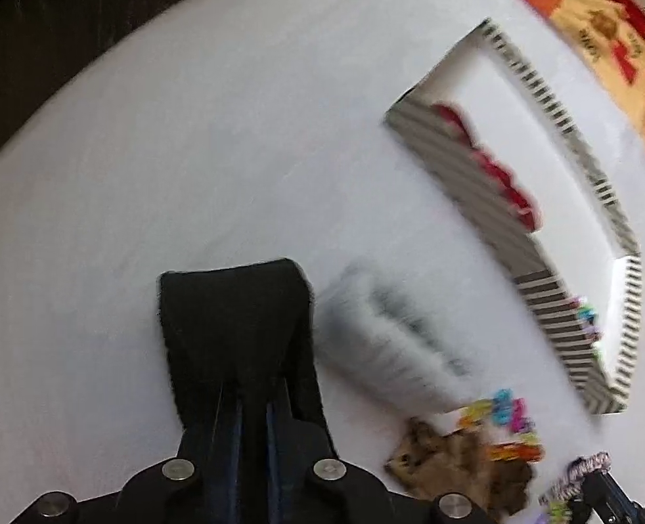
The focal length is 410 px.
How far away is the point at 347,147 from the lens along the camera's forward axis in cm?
22.6

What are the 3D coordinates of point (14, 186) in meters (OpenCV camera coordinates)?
(-0.128, -0.035, 0.133)

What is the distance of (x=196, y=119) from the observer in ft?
0.60

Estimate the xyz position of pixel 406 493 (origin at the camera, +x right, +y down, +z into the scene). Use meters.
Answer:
(0.048, 0.119, 0.184)

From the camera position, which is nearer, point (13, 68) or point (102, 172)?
point (102, 172)

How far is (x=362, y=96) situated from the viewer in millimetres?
247

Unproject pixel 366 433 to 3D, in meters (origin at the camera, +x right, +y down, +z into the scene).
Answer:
(0.023, 0.083, 0.185)

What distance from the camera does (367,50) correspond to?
0.873 feet

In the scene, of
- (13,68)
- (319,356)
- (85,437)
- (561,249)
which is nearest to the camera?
(85,437)

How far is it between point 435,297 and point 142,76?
20.0 cm

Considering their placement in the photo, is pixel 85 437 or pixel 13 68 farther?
pixel 13 68

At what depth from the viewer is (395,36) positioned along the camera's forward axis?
0.29 meters

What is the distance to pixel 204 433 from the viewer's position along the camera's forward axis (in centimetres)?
8.4

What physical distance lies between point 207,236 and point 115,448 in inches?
3.87

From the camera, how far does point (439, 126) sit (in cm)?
22.8

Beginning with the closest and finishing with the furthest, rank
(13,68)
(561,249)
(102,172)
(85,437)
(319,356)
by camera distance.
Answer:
1. (85,437)
2. (102,172)
3. (319,356)
4. (13,68)
5. (561,249)

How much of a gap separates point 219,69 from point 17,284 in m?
0.15

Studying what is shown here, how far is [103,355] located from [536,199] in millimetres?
350

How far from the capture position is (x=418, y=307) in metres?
0.16

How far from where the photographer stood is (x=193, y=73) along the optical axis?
0.19 m

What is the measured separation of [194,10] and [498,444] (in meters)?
0.32

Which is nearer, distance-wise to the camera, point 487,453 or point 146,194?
point 146,194

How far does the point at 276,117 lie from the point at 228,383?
0.489ft
